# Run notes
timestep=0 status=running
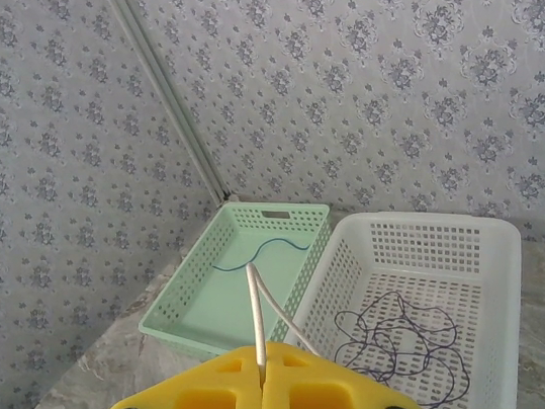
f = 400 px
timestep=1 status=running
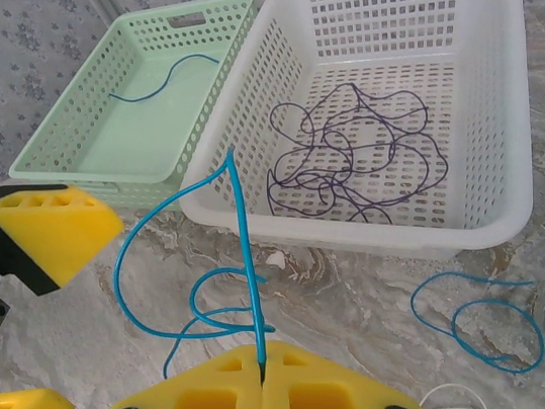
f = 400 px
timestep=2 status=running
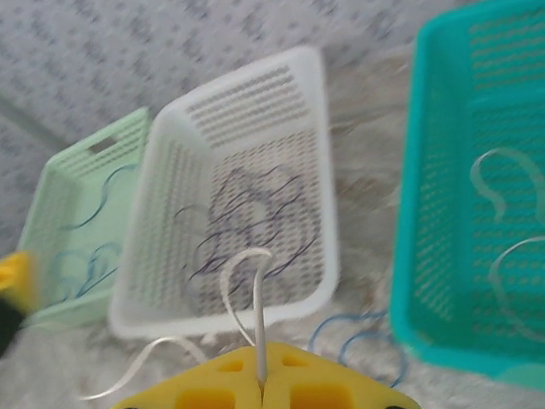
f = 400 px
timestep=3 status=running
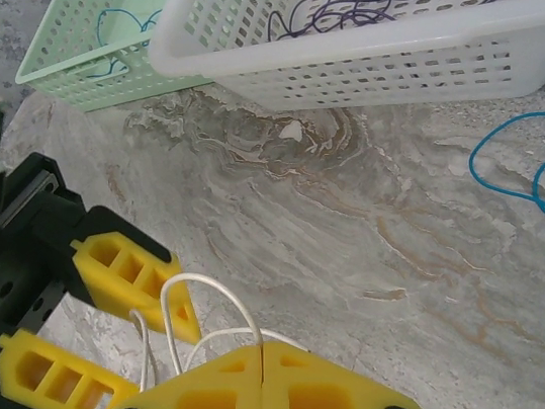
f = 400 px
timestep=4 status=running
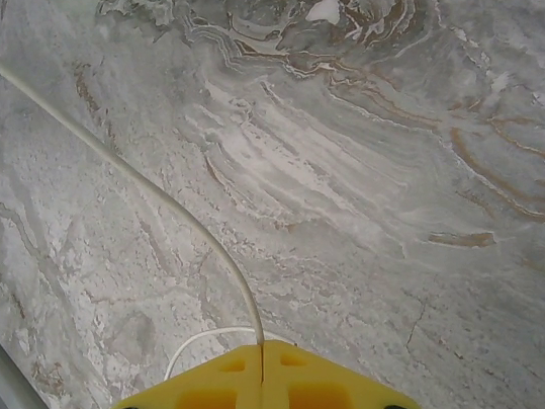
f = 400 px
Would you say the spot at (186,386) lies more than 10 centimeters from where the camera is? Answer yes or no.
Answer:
no
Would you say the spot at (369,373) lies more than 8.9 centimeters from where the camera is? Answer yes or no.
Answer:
yes
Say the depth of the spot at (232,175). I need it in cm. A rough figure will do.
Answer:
23 centimeters
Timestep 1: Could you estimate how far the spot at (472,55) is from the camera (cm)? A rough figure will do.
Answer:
44 centimeters
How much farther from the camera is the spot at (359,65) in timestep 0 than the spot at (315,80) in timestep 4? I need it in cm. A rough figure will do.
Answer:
42 centimeters
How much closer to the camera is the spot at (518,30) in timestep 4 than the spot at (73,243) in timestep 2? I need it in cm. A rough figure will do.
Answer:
53 centimeters
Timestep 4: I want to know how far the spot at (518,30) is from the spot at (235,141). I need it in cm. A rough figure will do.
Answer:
15 centimeters
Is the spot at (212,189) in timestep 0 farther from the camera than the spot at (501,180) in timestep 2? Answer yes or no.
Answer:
yes
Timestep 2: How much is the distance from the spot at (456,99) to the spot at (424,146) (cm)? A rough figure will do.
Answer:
13 centimeters
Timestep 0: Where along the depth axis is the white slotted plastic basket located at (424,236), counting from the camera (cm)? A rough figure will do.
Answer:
63 centimeters
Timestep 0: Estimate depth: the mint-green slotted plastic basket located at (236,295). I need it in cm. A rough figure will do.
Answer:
77 centimeters
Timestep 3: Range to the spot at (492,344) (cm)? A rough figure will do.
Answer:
20 centimeters
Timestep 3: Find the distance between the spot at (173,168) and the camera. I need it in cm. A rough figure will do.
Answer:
37 centimeters
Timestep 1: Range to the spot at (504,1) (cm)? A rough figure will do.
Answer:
37 centimeters
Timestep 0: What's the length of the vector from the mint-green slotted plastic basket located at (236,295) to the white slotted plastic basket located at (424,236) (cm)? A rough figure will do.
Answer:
36 centimeters
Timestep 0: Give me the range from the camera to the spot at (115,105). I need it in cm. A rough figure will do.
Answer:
84 centimeters
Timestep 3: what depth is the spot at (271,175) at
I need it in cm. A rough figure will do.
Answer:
31 centimeters
